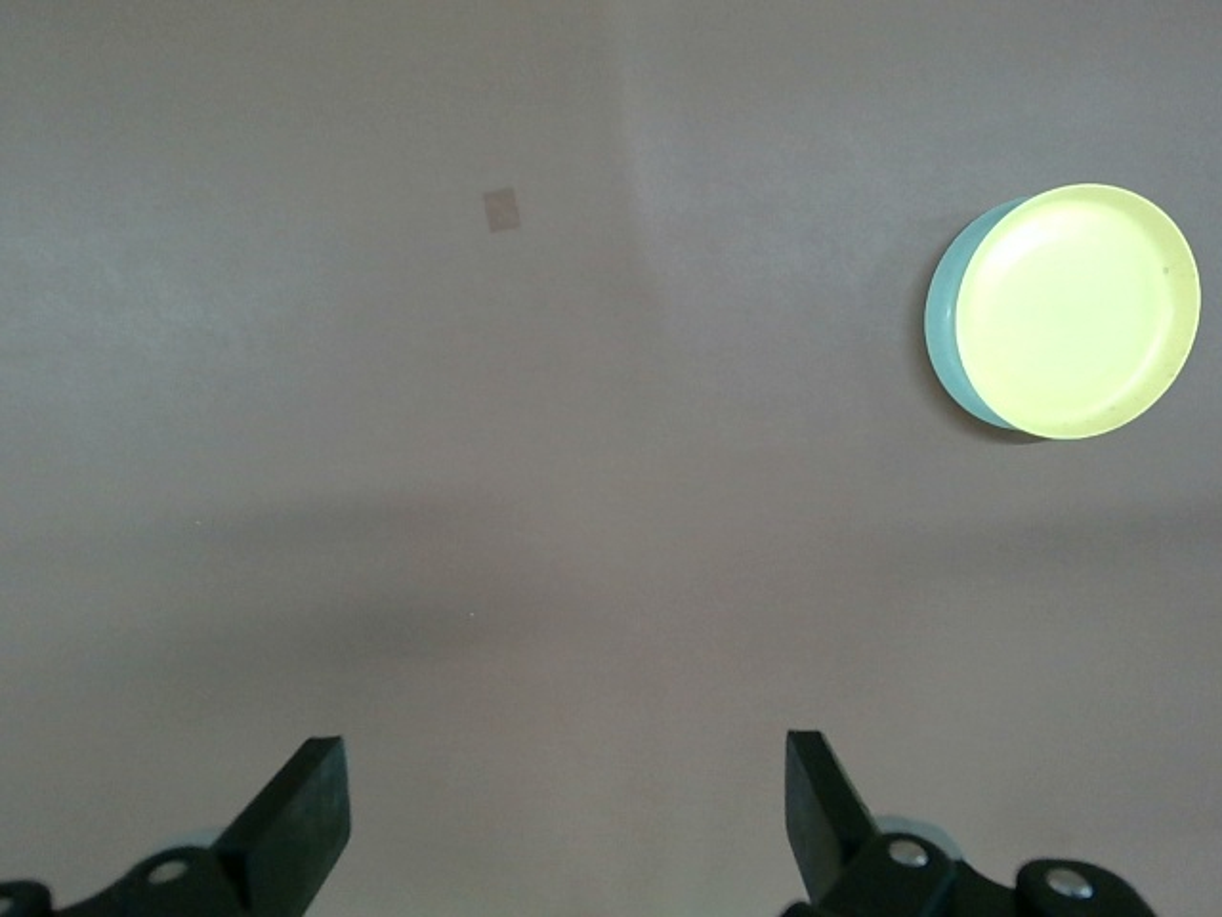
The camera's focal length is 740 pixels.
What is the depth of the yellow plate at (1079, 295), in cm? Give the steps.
Real size ≈ 18.5 cm
Edge pixels: (994, 227), (1162, 394)
Size in pixels = √((1162 - 994)² + (394 - 227)²) = 237 px
Distance = focal length · real size / size in pixels = 740 · 18.5 / 237 = 57.8 cm
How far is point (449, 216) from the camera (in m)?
0.55
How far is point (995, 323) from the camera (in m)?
0.56
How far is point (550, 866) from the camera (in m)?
0.64
